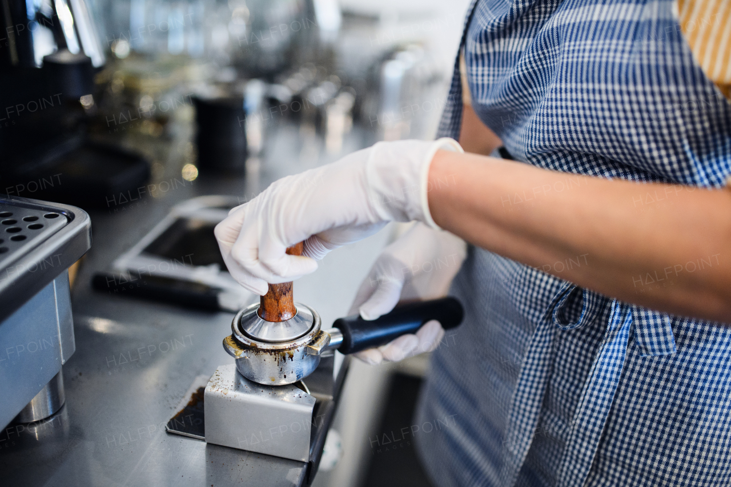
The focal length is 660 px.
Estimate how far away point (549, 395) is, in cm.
61.2
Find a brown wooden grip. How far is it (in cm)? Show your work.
Position in the image: (280, 296)
Opposite edges: (271, 320), (300, 242)
Span in pixels = sqrt((300 - 271)**2 + (320 - 242)**2) = 83 px
Real span ~ 6.4 cm
Depth = focal length * real span / span in pixels = 660 * 6.4 / 83 = 50.9 cm
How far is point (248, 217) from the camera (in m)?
0.523
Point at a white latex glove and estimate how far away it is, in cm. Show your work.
Position in the image: (326, 210)
Opposite edges: (224, 261), (461, 147)
Span in pixels = sqrt((461 - 224)**2 + (261 - 147)**2) = 263 px
Real span ~ 20.1 cm
Depth = focal length * real span / span in pixels = 660 * 20.1 / 263 = 50.4 cm
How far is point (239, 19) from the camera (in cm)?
137.1
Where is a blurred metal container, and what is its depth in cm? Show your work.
Position in the image: (221, 134)
Opposite edges: (216, 97), (225, 171)
Span in pixels = sqrt((225 - 216)**2 + (171 - 97)**2) = 75 px
Real span ~ 11.5 cm
Depth = focal length * real span / span in pixels = 660 * 11.5 / 75 = 101.2 cm
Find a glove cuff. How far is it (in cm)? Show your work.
Position in the image: (402, 178)
Opposite edges: (384, 220), (420, 140)
Span in pixels = sqrt((420 - 384)**2 + (220 - 140)**2) = 88 px
Real span ~ 6.4 cm
Depth = focal length * real span / span in pixels = 660 * 6.4 / 88 = 48.0 cm
